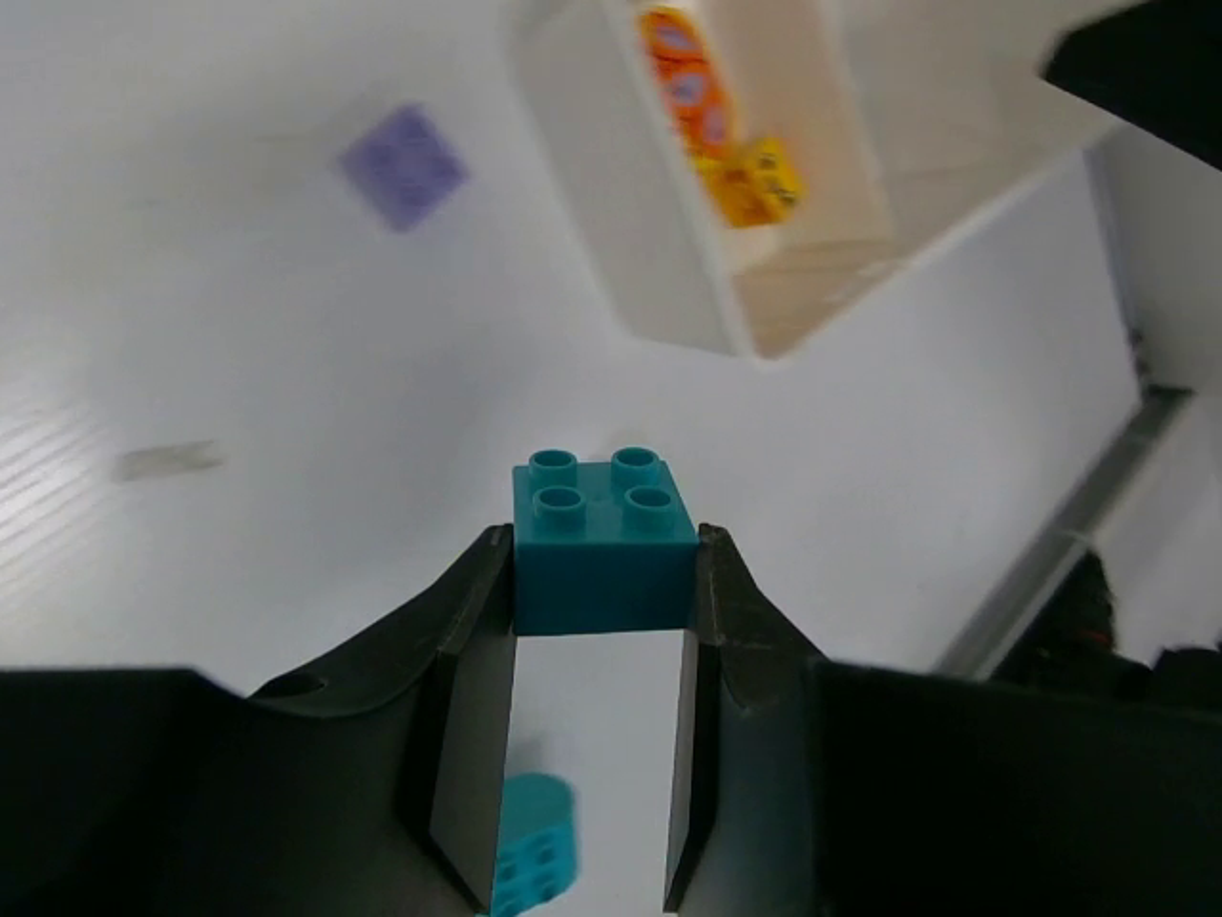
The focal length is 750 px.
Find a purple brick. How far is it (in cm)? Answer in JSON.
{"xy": [405, 170], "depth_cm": 25.7}
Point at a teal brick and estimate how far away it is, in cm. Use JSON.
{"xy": [604, 533], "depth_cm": 13.2}
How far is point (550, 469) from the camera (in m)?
0.15
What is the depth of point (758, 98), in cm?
32.9
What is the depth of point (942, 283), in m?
0.45
